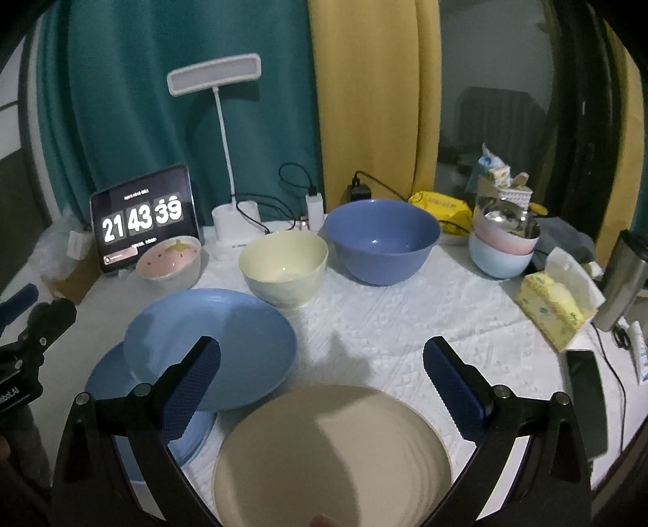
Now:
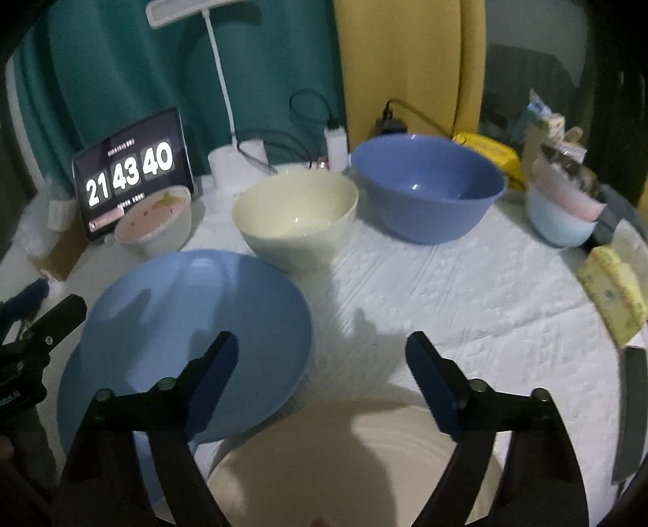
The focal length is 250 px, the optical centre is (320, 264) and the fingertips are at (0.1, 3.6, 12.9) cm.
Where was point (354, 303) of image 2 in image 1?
[326, 328]
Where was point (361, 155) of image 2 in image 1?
[332, 219]
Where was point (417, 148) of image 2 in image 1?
[376, 211]
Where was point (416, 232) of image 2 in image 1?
[373, 277]
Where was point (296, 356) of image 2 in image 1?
[285, 360]
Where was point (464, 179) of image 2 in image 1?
[411, 233]
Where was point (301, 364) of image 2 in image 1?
[286, 367]
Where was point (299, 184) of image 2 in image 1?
[286, 242]
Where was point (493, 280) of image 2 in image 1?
[434, 309]
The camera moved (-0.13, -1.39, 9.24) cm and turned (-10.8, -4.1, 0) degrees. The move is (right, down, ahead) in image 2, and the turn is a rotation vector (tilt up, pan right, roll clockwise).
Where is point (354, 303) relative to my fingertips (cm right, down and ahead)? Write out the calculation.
Match in image 1: (326, 328)
Lens distortion: small
Corrected for the turn = (326, 328) rotated by (10.8, 4.1, 0) degrees = (344, 280)
Shift in y = 280 - 303 = -23 px
Pixels from centre = 280 - 264 = 16 px
Depth = (focal length * move down - pixels from centre * move ahead) / shift = (250 * (-1.39) - 16 * 9.24) / (-23) = (-347.5 - 147.84) / (-23) = -495.34 / (-23) = 21.5 cm
Right of the camera = (x - centre x) * depth / focal length = (354 - 320) * 21.5 / 250 = 2.9 cm
Down from the camera = (y - centre y) * depth / focal length = (303 - 264) * 21.5 / 250 = 3.4 cm
Offset = (right, down, depth) - fingertips = (2.9, 3.4, 21.5) - (0.1, 3.6, 12.9) = (2.8, -0.2, 8.6) cm
If I closed now, would that point be between the fingertips? no
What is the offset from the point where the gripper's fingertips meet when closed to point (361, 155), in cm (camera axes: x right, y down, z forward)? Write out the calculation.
Match in image 1: (332, 219)
Lens distortion: too large to triangulate
Depth ≈ 25.2 cm
Right of the camera ≈ 4.4 cm
Down from the camera ≈ -11.9 cm
Offset = (right, down, depth) - fingertips = (4.4, -11.9, 25.2) - (0.1, 3.6, 12.9) = (4.3, -15.5, 12.3) cm
If I closed now, would that point be between the fingertips? no
